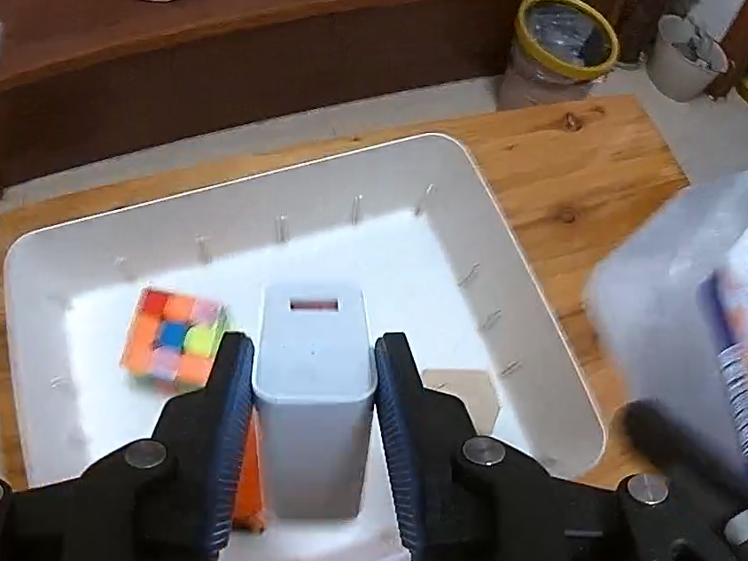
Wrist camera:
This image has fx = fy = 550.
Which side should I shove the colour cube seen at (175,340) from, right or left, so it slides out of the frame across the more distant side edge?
Left
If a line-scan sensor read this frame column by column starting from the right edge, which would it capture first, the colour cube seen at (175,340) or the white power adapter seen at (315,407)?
The white power adapter
